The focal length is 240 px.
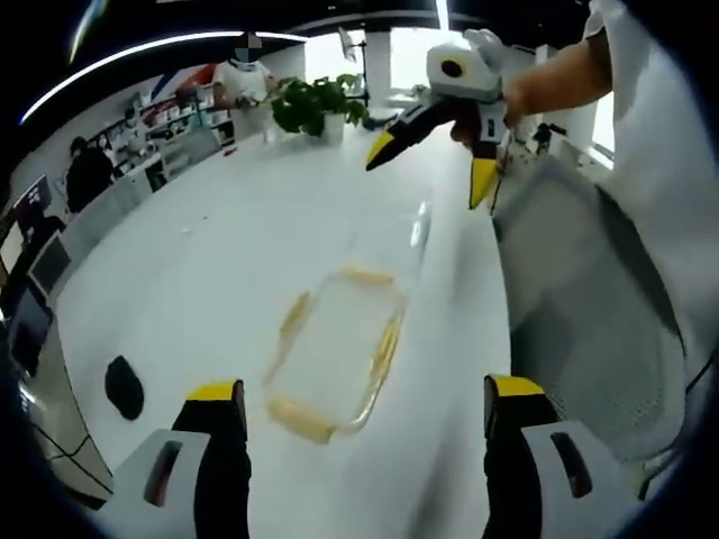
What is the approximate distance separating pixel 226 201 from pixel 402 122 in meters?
0.476

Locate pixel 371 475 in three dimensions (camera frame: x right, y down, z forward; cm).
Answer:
(0.5, 17.2, 14.5)

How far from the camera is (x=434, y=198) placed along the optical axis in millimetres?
461

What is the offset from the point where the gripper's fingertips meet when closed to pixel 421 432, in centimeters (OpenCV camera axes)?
(5.3, 9.4, 4.7)

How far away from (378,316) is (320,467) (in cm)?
17.3

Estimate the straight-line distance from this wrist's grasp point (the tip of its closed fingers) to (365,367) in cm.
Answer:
10.7

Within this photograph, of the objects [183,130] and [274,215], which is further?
[183,130]

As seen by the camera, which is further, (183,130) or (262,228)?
(183,130)

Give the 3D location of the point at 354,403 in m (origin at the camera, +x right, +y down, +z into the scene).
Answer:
(-0.010, 0.123, 0.195)

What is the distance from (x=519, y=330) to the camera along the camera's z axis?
0.260 metres

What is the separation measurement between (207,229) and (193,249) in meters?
0.065

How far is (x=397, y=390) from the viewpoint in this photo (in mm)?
203

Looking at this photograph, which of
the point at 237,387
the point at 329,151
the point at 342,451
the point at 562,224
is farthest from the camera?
the point at 329,151

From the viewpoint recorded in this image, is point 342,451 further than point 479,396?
No

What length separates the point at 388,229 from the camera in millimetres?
382

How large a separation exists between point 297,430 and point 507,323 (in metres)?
0.257

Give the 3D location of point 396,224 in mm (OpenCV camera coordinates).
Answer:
(51, -78, 394)

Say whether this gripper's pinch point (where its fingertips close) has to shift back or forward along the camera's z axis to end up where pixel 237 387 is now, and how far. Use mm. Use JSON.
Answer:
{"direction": "back", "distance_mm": 39}

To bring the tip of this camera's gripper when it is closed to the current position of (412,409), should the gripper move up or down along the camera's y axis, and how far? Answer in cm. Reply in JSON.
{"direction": "down", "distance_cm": 7.7}

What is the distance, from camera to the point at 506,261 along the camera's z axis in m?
0.361

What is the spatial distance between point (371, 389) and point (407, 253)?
20.0cm

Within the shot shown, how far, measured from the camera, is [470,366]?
215 millimetres

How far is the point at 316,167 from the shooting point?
1.986 ft

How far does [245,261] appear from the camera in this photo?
0.340 metres

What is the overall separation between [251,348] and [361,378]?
12.7cm

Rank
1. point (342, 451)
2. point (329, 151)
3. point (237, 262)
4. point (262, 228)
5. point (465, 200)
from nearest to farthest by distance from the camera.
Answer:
point (342, 451) → point (237, 262) → point (262, 228) → point (465, 200) → point (329, 151)

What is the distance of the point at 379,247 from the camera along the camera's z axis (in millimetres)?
350
